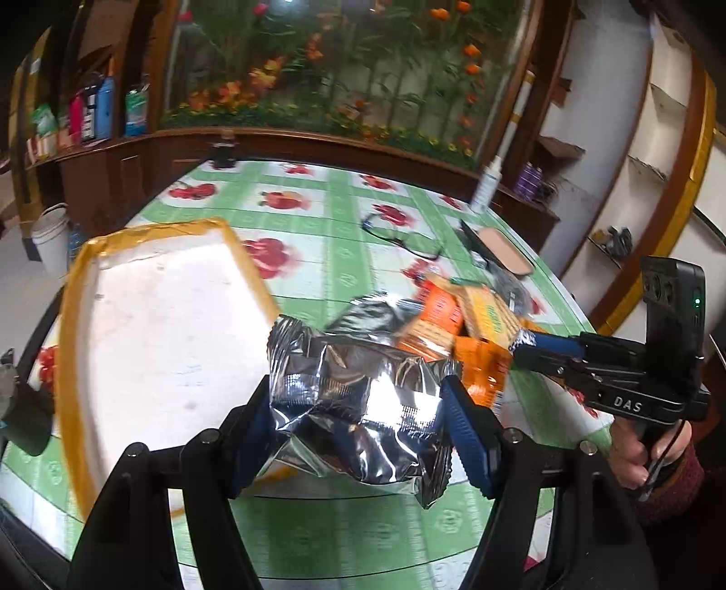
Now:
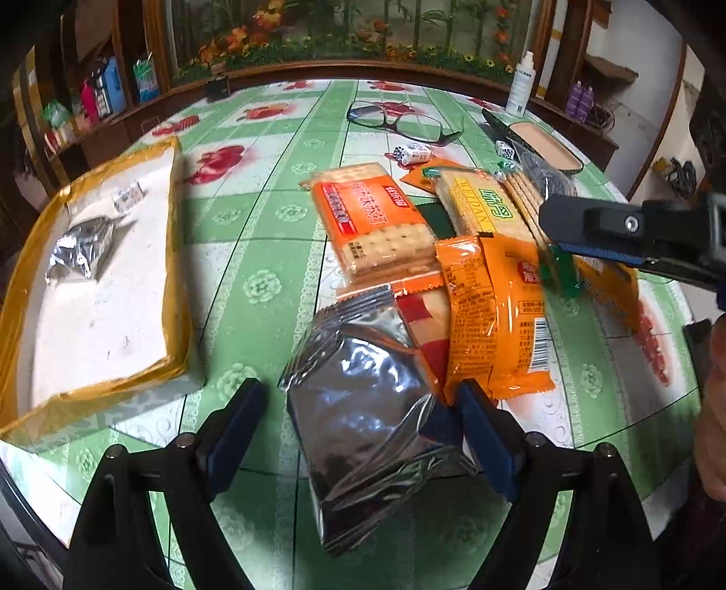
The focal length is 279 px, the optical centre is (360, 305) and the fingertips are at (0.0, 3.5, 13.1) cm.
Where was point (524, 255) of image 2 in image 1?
[503, 356]
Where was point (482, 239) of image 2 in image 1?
[483, 342]
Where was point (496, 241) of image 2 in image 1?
[490, 344]
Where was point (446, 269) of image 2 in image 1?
[458, 356]
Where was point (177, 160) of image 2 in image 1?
[237, 248]
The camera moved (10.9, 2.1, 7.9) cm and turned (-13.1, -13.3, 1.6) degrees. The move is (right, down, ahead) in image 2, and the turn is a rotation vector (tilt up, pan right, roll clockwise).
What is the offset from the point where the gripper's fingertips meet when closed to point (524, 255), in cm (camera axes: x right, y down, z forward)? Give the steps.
Same point in image 1: (503, 356)
Lens distortion: too large to triangulate
Estimated depth ≈ 13.1 cm
Right of the camera ≈ 8.9 cm
Down from the camera ≈ -2.7 cm
Offset = (right, down, depth) − fingertips = (8.9, -2.7, 13.1) − (0.0, 3.5, 13.1) = (8.9, -6.2, 0.0) cm
Between the fingers? no
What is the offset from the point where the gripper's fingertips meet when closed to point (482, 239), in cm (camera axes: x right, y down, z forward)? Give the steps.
Same point in image 1: (483, 342)
Lens distortion: too large to triangulate
Estimated depth ≈ 13.1 cm
Right of the camera ≈ 6.2 cm
Down from the camera ≈ -3.4 cm
Offset = (right, down, depth) − fingertips = (6.2, -3.4, 13.1) − (0.0, 3.5, 13.1) = (6.2, -6.9, 0.0) cm
Between the fingers? no
